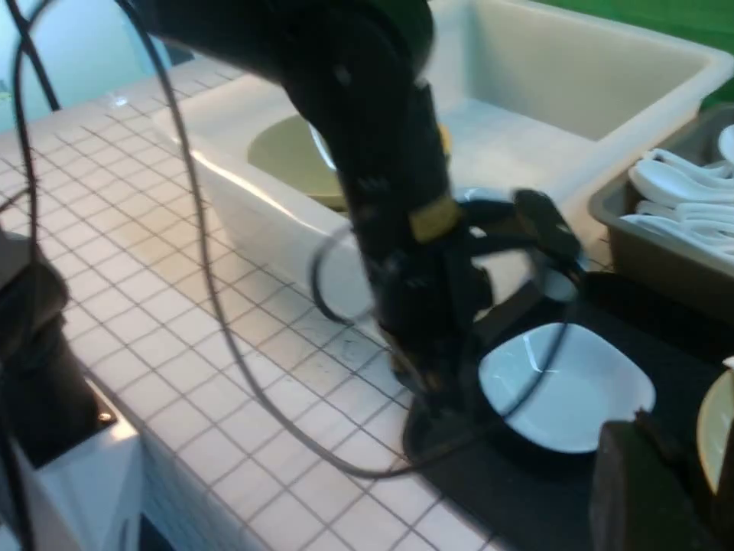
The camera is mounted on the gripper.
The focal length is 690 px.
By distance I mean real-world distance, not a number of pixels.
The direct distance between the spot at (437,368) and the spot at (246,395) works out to 25 centimetres.
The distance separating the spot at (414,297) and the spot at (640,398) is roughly 26 centimetres.
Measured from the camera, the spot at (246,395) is 59 centimetres away.
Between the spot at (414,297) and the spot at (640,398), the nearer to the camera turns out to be the spot at (414,297).
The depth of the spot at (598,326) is 61 centimetres.
